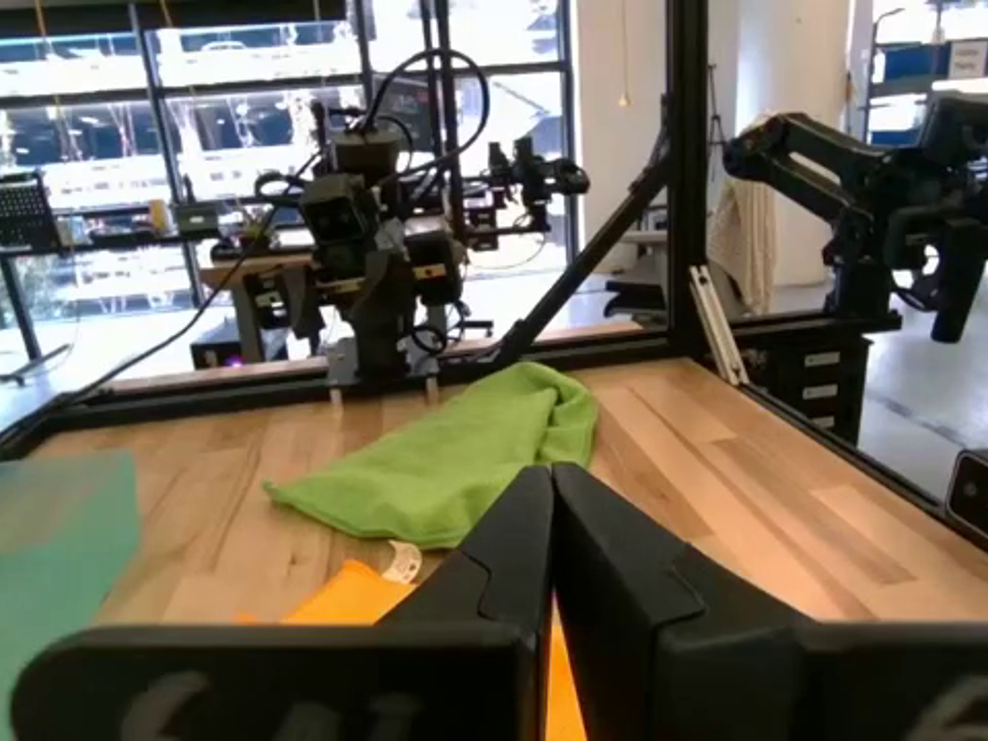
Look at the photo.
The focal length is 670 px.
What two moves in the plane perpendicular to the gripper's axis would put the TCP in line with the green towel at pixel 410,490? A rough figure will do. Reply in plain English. It's 64 millimeters left and 185 millimeters down.
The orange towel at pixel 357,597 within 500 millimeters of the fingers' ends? yes
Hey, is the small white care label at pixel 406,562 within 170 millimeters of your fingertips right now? no
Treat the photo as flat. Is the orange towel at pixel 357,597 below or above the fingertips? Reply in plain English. The orange towel at pixel 357,597 appears below the fingertips in the photo.
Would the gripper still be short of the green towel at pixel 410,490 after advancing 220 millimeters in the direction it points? yes
